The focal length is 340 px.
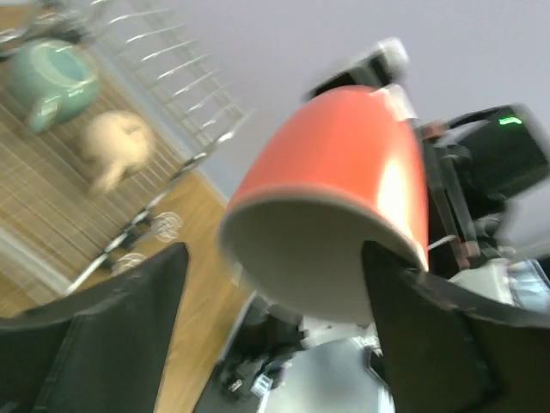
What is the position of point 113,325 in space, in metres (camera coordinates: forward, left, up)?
(0.084, 0.041, -0.031)

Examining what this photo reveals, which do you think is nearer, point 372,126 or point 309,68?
point 372,126

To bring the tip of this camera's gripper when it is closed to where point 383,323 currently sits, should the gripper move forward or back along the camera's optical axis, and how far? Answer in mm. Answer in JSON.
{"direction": "back", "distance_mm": 28}

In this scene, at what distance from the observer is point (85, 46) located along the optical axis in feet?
2.207

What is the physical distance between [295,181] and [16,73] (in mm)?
515

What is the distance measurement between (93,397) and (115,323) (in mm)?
16

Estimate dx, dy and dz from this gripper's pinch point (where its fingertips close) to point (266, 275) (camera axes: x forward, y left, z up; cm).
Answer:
(0.8, 0.3, -1.5)

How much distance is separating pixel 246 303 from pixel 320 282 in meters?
0.567

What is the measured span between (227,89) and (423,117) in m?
0.406

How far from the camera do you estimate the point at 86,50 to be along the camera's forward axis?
679 millimetres

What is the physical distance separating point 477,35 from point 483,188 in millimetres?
444

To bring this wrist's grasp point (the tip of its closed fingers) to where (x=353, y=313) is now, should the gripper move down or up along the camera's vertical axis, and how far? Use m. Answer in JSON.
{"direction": "down", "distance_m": 0.032}

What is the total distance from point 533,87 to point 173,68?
69.5cm

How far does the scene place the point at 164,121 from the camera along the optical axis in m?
0.753

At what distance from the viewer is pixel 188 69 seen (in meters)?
0.724

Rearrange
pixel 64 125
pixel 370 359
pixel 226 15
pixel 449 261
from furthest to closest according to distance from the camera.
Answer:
pixel 370 359, pixel 226 15, pixel 64 125, pixel 449 261

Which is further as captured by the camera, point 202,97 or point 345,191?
point 202,97

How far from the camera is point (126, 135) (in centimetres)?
49.8

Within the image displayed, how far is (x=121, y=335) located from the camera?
88 millimetres

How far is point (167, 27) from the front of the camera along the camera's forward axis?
0.691 m

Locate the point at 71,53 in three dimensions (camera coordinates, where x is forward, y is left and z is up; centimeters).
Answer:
(49.1, 30.1, 22.2)

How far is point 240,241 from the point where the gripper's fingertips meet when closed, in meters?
0.016

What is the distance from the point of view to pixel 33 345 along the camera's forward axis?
5.7 centimetres

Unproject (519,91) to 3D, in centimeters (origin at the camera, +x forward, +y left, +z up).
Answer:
(57.8, -42.4, 19.6)

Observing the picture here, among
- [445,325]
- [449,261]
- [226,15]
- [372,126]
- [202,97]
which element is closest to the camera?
[445,325]

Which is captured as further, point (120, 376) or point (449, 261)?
point (449, 261)

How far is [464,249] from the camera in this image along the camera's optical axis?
0.674ft
